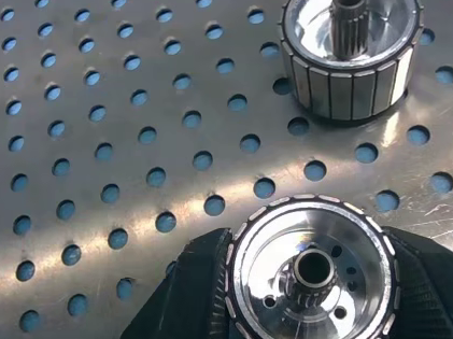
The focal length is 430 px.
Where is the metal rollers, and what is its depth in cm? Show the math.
Location: (309, 284)
Endpoints: (227, 276), (397, 288)
Size in pixels = √((397 − 227)² + (288 − 276)²) = 170 px
True size ≈ 3.4 cm
Distance from the camera = focal length × true size / size in pixels = 430 × 3.4 / 170 = 8.6 cm
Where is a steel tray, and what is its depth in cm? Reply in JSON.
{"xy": [43, 129], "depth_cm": 15.0}
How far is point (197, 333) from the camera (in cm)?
6.3
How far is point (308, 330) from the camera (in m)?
0.09
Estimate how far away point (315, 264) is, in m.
0.09
